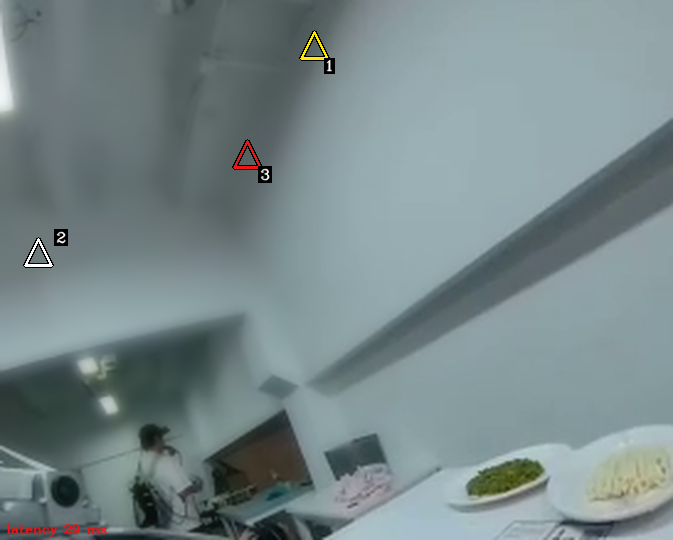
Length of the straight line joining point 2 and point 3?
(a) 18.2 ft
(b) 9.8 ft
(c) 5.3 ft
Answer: c
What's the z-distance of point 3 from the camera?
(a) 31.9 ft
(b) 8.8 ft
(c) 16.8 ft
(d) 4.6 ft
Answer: b
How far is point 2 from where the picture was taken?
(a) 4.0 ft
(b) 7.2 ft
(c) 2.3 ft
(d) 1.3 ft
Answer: b
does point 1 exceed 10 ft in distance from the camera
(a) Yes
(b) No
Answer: b
